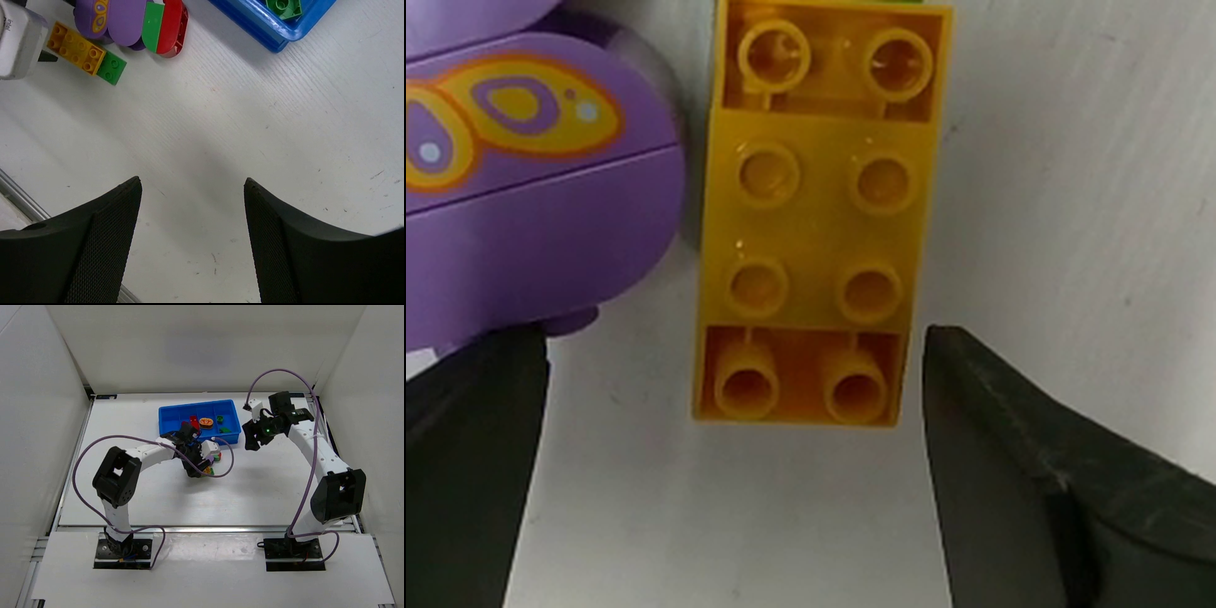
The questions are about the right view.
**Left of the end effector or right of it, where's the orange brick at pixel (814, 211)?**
right

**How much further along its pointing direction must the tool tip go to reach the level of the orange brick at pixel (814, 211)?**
0.008 meters

